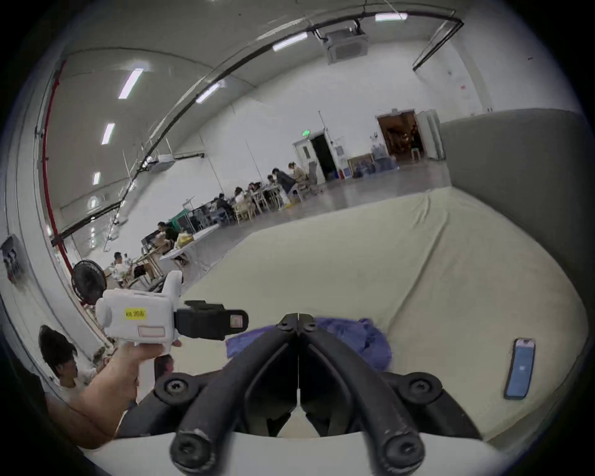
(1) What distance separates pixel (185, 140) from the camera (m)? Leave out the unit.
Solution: 7.725
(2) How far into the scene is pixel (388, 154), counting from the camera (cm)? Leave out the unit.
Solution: 548.7
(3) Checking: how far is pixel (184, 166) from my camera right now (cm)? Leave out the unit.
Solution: 853.2
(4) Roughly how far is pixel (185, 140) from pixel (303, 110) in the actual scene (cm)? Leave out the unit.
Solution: 689.1
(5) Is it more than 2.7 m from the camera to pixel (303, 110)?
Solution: Yes.
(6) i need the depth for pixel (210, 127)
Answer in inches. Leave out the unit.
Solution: 279.1
